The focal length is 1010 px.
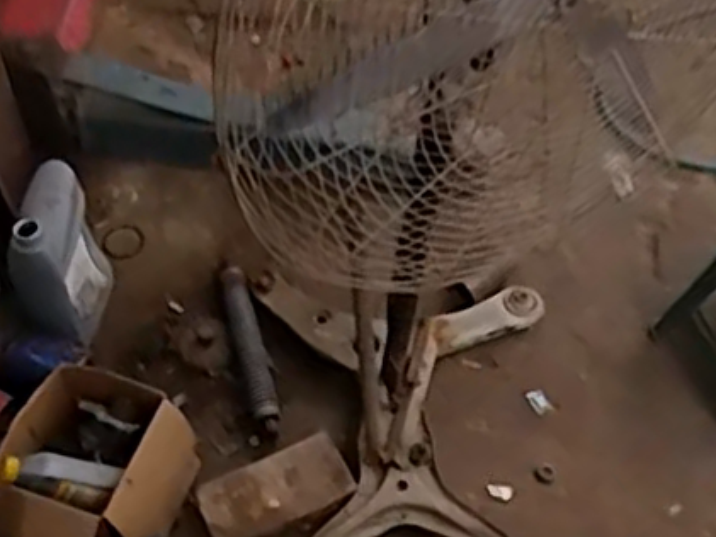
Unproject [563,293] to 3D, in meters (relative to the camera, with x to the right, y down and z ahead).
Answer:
(0.362, 0.047, 1.844)

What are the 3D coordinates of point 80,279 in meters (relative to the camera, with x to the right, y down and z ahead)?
(-0.464, 0.018, 1.652)

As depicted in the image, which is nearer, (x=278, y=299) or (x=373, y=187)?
(x=373, y=187)

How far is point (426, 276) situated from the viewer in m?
1.30

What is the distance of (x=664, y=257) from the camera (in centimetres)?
192.2

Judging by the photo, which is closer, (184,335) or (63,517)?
(63,517)

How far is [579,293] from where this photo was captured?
1848 mm

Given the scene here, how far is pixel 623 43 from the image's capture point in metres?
1.07

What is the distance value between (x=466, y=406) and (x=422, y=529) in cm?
25.4

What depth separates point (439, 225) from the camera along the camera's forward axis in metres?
1.23

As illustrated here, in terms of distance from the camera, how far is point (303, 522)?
5.068 ft

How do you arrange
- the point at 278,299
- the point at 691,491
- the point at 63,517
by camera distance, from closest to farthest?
the point at 63,517 < the point at 691,491 < the point at 278,299

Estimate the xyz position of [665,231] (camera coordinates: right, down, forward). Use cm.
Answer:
(56.8, -6.4, 196.2)

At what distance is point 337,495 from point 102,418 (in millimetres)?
386

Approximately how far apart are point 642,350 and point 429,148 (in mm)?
840

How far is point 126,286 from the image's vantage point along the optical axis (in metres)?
1.89

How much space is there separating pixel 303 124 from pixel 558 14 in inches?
10.78

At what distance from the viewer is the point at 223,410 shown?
5.703ft

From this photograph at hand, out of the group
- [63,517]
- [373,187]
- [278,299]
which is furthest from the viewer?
[278,299]

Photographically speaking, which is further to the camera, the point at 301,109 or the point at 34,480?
the point at 34,480

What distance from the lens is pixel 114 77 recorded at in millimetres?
1958

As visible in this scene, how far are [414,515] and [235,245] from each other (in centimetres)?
67.3

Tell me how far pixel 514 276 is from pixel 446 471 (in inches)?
15.98
